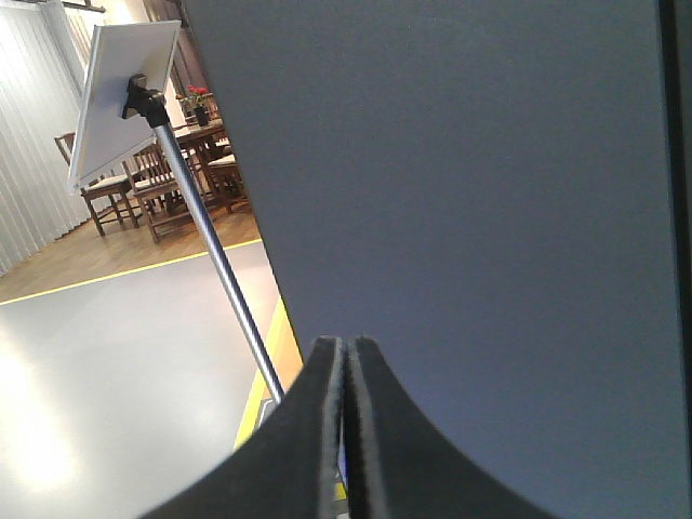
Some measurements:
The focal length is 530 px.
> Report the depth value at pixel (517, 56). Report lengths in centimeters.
Around 45 centimeters.
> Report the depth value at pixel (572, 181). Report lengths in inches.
19 inches from the camera.
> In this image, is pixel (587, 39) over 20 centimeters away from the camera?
yes
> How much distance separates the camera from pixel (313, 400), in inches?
About 3 inches.
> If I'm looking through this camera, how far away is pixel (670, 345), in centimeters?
54 centimeters from the camera.
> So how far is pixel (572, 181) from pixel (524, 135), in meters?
Looks like 0.06 meters.
